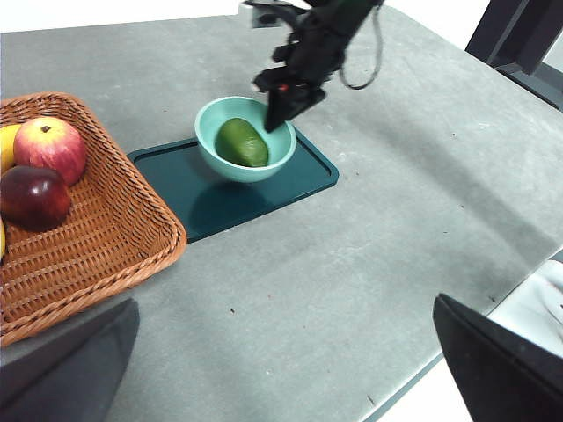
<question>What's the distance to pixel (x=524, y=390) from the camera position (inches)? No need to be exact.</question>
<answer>3 inches</answer>
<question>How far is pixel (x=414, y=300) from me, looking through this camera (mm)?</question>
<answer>472 millimeters</answer>
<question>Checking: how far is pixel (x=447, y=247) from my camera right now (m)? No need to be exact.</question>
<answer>0.54 meters</answer>
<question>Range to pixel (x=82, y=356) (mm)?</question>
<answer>94 millimeters</answer>
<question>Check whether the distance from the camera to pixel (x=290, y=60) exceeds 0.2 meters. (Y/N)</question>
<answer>Y</answer>
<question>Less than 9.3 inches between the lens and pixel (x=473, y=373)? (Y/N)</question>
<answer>Y</answer>
